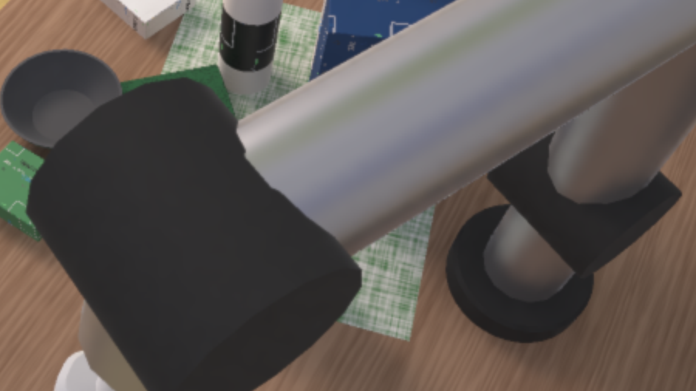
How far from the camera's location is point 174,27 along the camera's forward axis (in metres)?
1.083

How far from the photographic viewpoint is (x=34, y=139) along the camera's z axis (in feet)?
3.149

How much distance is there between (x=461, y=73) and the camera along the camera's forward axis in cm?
44.4

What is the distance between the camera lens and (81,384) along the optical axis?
20.10 inches

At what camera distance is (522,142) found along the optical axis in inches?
18.61

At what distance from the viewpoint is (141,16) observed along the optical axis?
41.17 inches

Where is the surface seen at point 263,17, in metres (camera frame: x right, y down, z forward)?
(-0.083, -0.174, 0.948)

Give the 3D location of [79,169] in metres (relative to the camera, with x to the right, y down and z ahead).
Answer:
(-0.112, -0.011, 0.397)

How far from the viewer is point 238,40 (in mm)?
976

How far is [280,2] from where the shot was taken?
3.118 ft

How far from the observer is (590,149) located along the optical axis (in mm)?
731
